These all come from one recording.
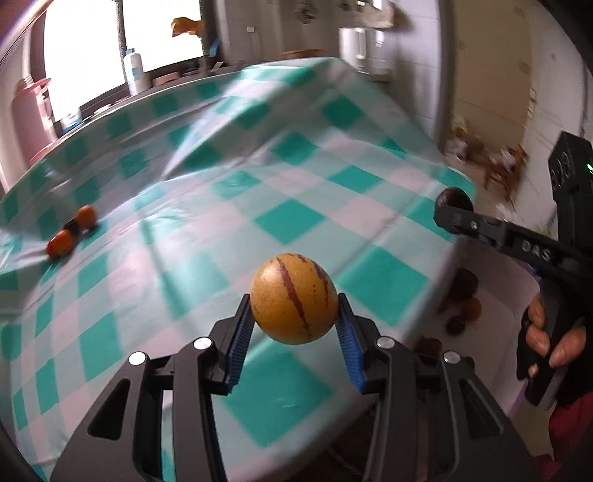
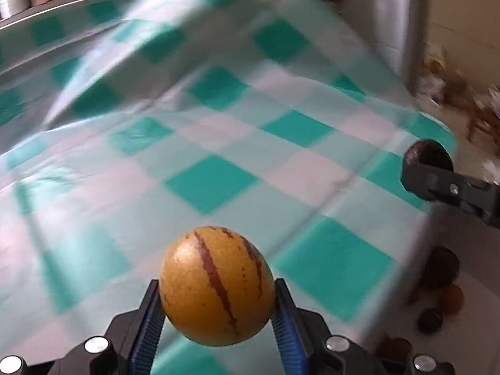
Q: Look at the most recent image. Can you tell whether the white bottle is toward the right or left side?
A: left
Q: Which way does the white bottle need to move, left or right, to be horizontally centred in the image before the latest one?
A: right
